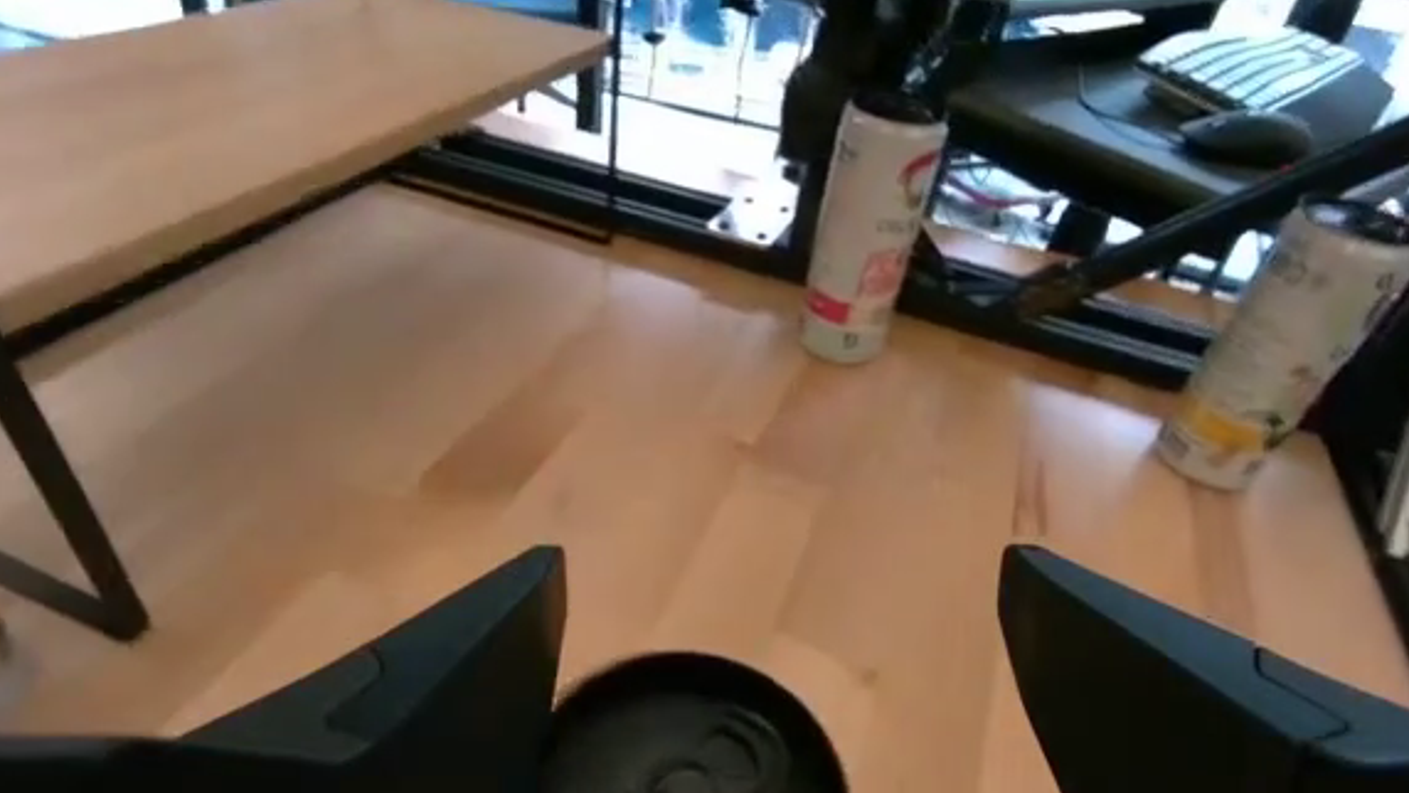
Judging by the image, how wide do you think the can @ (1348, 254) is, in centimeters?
5.5cm.

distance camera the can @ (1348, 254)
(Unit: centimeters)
36.7cm.

